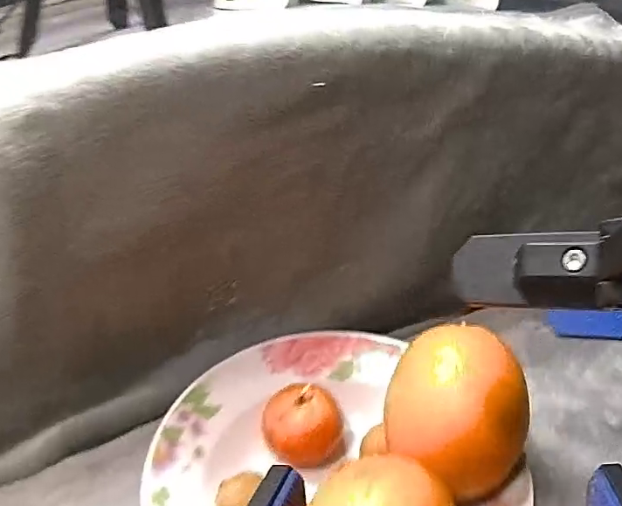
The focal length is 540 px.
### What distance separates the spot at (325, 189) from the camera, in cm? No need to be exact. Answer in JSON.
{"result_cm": 27}

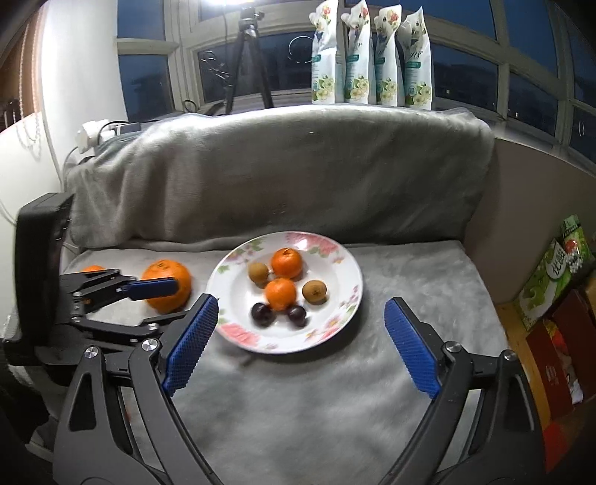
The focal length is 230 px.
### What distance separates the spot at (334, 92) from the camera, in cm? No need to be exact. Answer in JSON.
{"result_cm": 36}

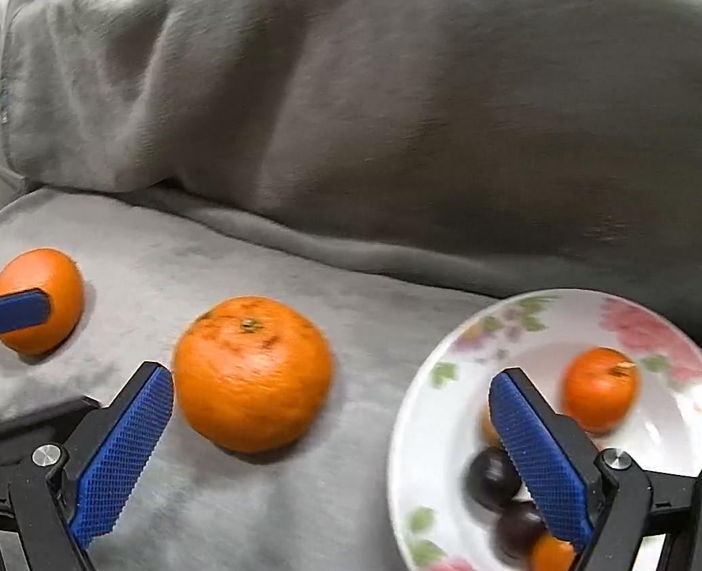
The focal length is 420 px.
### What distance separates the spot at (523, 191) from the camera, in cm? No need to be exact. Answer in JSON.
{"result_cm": 19}

